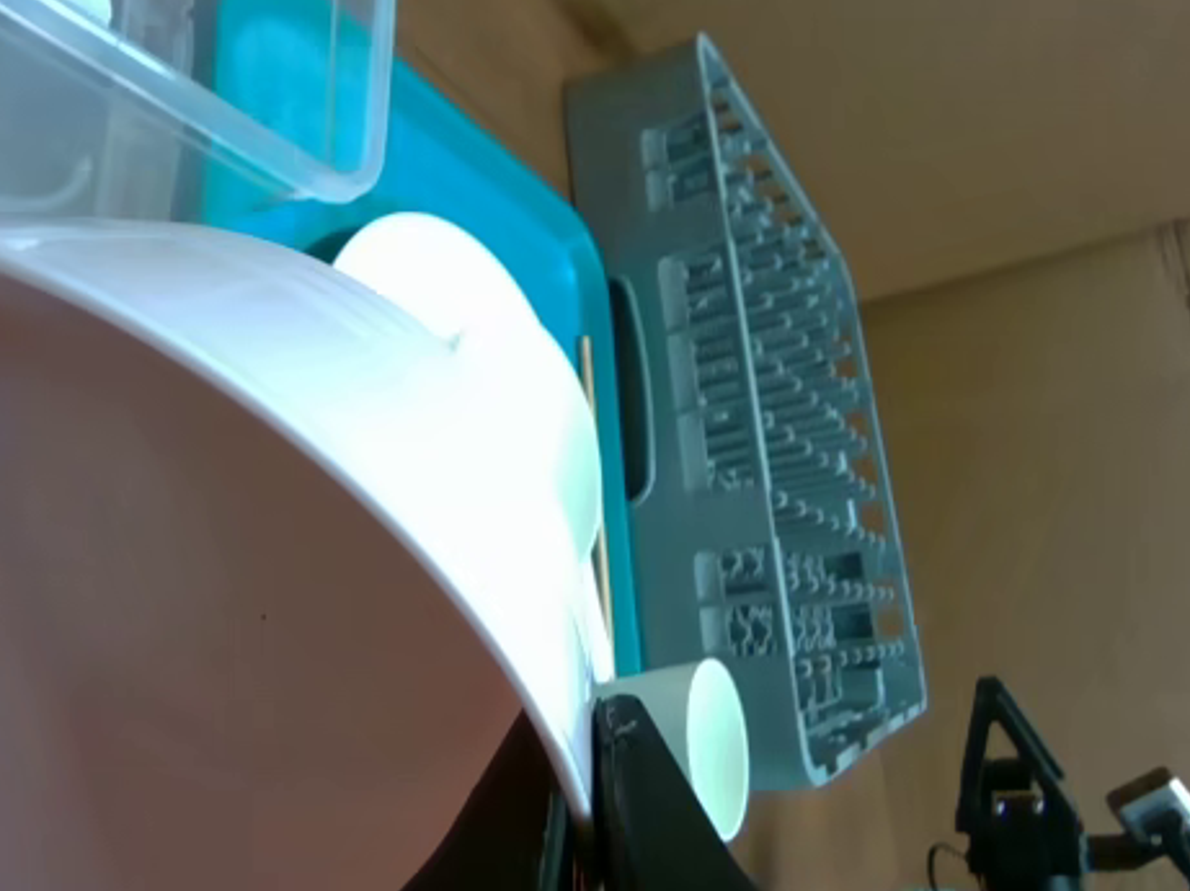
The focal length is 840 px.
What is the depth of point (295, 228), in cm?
32.3
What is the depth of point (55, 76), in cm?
24.5
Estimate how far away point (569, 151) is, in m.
0.584
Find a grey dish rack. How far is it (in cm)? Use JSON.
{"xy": [770, 559], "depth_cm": 47.3}
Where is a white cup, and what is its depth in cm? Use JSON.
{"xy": [690, 690], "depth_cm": 36.4}
